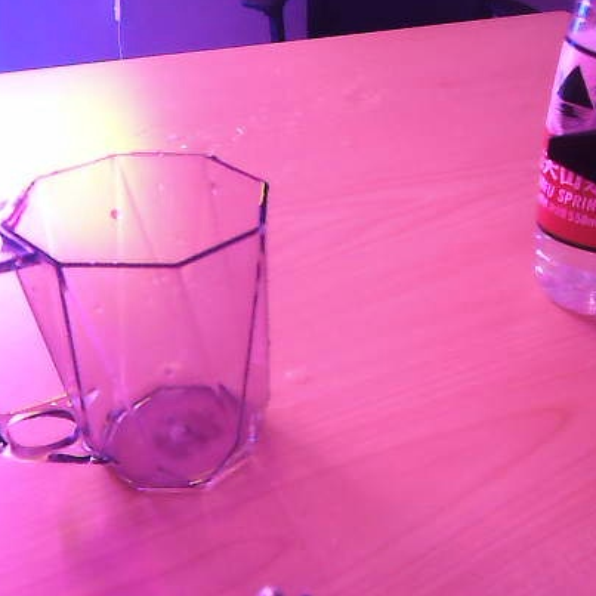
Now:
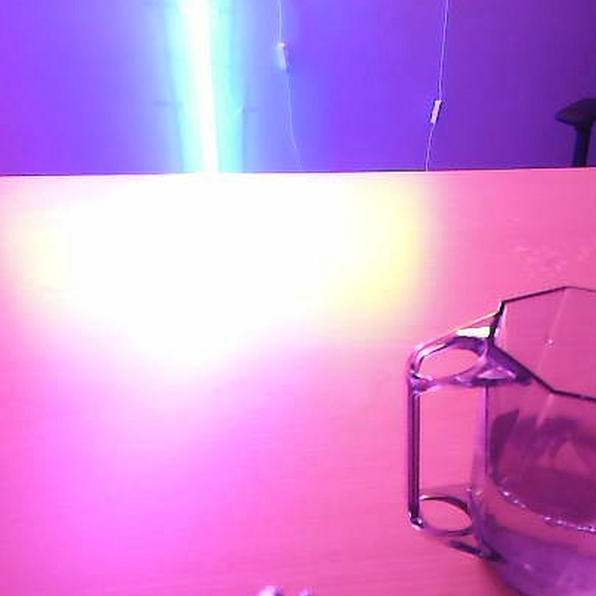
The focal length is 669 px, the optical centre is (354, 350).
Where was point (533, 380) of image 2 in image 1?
[41, 257]
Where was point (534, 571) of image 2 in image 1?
[142, 461]
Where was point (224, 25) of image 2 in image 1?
out of view
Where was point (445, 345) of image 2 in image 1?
out of view
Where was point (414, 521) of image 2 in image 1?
out of view
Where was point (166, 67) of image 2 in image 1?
out of view
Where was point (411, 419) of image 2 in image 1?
out of view
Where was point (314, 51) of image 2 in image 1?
out of view
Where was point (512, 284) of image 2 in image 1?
hidden
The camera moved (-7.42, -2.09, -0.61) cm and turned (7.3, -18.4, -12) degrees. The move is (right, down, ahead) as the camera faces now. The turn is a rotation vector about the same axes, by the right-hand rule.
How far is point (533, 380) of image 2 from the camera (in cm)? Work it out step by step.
Same point in image 1: (41, 257)
Lens distortion: small
Without the rotation = (41, 257) rotated by (-7.3, 18.4, 12) degrees = (291, 312)
Disparity in x = 291 - 533 = -242 px
Pixels from centre = 291 - 354 = -63 px
Depth = (focal length * move right - pixels from centre * move ahead) / disparity = (669 * (-7.42) - (-63) * (-0.61)) / (-242) = (-4963.98 - 38.43) / (-242) = -5002.41 / (-242) = 20.7 cm
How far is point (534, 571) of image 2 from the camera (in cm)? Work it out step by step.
Same point in image 1: (142, 461)
Lens distortion: small
Without the rotation = (142, 461) rotated by (-7.3, 18.4, 12) degrees = (333, 519)
Disparity in x = 333 - 534 = -201 px
Pixels from centre = 333 - 354 = -21 px
Depth = (focal length * move right - pixels from centre * move ahead) / disparity = (669 * (-7.42) - (-21) * (-0.61)) / (-201) = (-4963.98 - 12.81) / (-201) = -4976.79 / (-201) = 24.8 cm
